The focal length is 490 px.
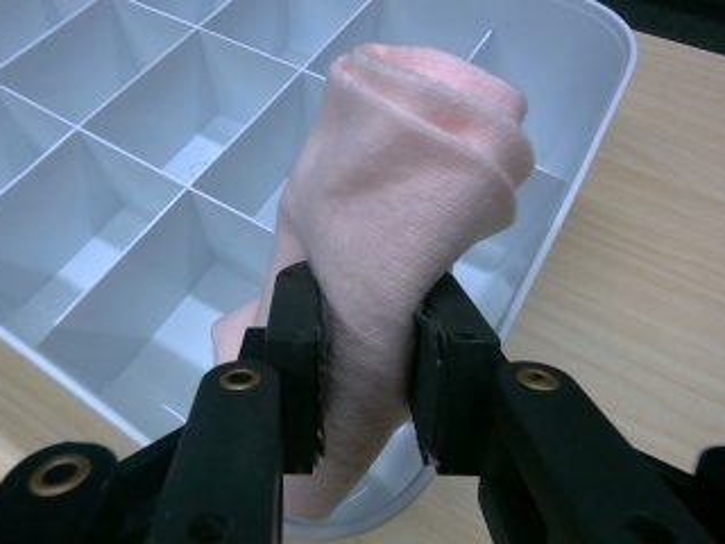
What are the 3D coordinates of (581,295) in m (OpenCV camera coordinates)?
(0.101, 0.011, 0.239)

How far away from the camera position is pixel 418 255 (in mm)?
81

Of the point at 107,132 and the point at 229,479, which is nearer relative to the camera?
the point at 229,479

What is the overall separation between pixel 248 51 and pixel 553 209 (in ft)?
0.510

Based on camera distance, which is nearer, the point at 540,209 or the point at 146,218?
the point at 540,209

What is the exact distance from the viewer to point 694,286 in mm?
245

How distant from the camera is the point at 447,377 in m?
0.073

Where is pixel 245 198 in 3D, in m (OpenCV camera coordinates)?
(-0.055, -0.035, 0.229)

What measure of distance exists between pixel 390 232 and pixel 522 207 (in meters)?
0.150

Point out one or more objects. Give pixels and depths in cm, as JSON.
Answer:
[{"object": "rolled pink cloth", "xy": [406, 191], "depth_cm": 7.9}]

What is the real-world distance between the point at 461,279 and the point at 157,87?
0.561 feet

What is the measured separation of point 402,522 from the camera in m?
0.186

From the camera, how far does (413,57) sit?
0.277ft

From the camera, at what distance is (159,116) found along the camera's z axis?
23.7cm

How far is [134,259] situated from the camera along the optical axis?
179 millimetres

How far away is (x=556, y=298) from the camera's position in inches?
9.36

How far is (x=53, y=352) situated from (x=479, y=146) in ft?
0.532

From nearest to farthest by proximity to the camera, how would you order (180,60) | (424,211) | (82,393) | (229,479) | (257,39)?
1. (229,479)
2. (424,211)
3. (82,393)
4. (180,60)
5. (257,39)
